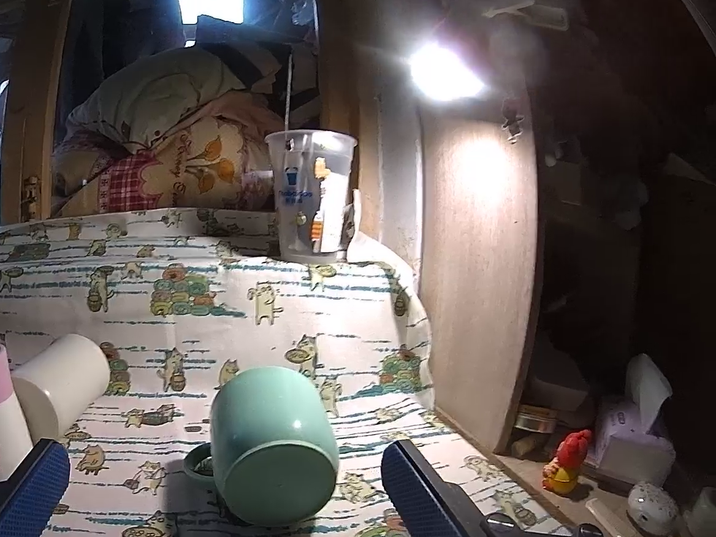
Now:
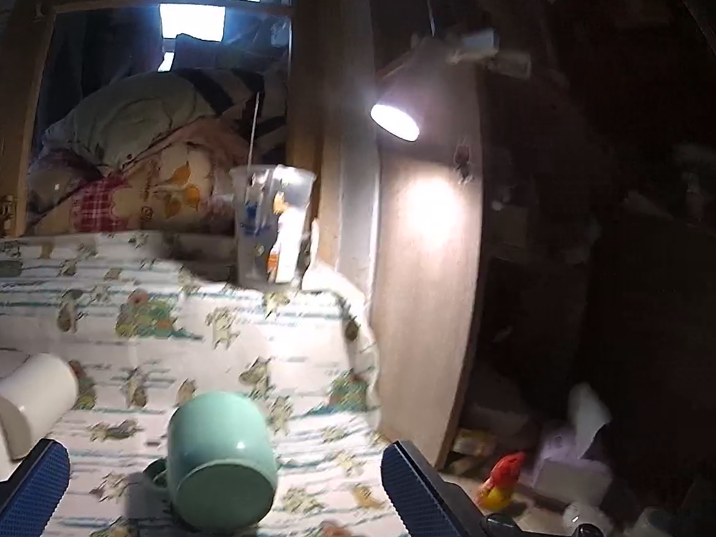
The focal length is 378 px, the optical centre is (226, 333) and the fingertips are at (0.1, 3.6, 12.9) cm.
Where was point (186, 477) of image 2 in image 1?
[236, 463]
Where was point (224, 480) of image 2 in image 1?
[279, 464]
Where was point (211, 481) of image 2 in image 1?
[265, 465]
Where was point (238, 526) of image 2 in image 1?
[295, 518]
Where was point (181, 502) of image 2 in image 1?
[229, 492]
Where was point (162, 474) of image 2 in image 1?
[206, 461]
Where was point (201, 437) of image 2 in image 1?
[251, 417]
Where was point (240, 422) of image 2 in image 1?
[295, 398]
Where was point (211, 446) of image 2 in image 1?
[263, 426]
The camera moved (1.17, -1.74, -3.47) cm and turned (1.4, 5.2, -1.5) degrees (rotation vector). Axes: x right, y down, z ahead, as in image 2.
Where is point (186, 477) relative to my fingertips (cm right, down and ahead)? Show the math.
Match in image 1: (236, 463)
Lens distortion: too large to triangulate
Depth ≈ 24.2 cm
Right of the camera ≈ -2.7 cm
Down from the camera ≈ 9.8 cm
Offset = (right, down, depth) - fingertips = (-2.7, 9.8, 24.2) - (0.1, 3.6, 12.9) = (-2.8, 6.2, 11.3) cm
Would closing now pinch that exact spot? no
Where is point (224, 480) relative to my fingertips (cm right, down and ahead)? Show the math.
Match in image 1: (279, 464)
Lens distortion: too large to triangulate
Depth ≈ 24.5 cm
Right of the camera ≈ -0.2 cm
Down from the camera ≈ 10.1 cm
Offset = (right, down, depth) - fingertips = (-0.2, 10.1, 24.5) - (0.1, 3.6, 12.9) = (-0.3, 6.5, 11.6) cm
Would closing now pinch that exact spot? no
